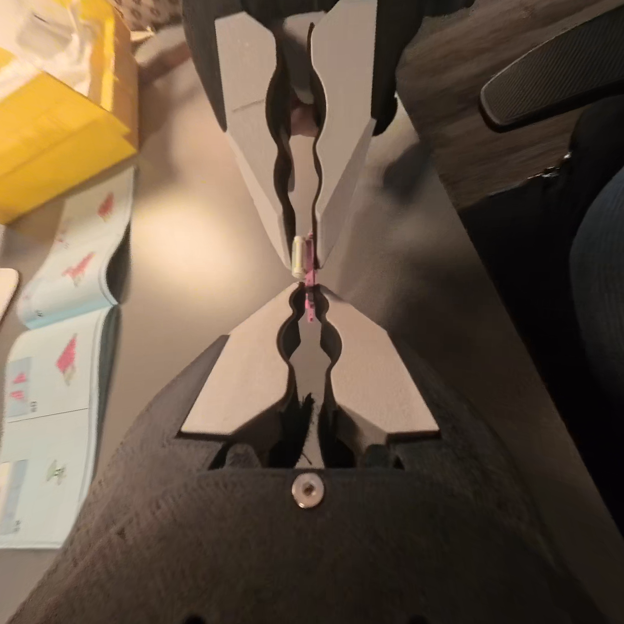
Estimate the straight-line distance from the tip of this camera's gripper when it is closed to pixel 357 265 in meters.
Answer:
0.059

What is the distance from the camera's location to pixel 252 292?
0.218 m

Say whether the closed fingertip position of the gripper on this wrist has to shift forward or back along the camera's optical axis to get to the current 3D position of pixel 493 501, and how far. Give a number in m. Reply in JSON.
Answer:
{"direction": "back", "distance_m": 0.100}

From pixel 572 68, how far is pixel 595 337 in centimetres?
27.6

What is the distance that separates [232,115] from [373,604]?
15.2 centimetres

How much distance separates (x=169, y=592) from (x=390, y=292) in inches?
6.71

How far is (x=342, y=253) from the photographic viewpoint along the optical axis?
203 mm

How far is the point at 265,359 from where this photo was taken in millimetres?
85

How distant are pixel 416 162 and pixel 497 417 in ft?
0.613

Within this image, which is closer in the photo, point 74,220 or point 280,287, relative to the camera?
point 280,287

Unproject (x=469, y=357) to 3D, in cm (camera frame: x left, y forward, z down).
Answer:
(-9.3, 15.5, 2.7)

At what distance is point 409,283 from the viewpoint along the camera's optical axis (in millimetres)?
179

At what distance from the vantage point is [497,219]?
0.267 meters

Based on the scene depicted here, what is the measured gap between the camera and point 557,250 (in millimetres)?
222

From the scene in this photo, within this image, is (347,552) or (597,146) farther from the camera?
(597,146)

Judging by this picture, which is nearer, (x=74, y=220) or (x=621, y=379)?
(x=621, y=379)

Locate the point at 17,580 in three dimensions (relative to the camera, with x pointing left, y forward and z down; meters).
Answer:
(0.229, 0.204, 0.209)

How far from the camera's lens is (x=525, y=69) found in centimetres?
27.7

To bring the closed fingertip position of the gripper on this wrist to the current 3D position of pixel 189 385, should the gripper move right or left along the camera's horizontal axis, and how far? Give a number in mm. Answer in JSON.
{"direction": "left", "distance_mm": 36}

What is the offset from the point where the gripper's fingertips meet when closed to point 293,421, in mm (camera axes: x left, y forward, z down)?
(12, 23, 88)

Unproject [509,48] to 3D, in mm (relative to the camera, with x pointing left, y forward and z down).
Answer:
(-762, 1008, -1015)

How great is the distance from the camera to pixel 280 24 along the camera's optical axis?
0.116 meters

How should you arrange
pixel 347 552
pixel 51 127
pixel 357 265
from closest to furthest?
pixel 347 552 < pixel 357 265 < pixel 51 127

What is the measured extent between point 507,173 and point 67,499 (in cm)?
124.2

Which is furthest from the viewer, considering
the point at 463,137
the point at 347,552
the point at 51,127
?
the point at 463,137

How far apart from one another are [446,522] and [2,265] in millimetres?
560

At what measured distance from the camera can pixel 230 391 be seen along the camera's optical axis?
7.4 centimetres
